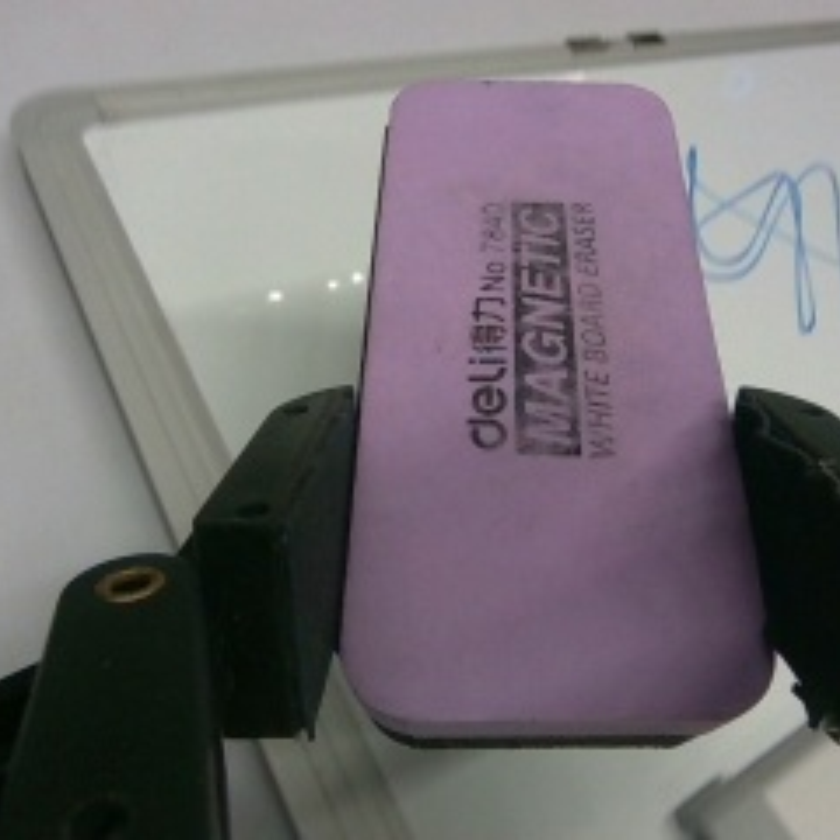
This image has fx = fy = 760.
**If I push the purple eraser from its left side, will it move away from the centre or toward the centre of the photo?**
away from the centre

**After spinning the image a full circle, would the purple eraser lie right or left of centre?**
right

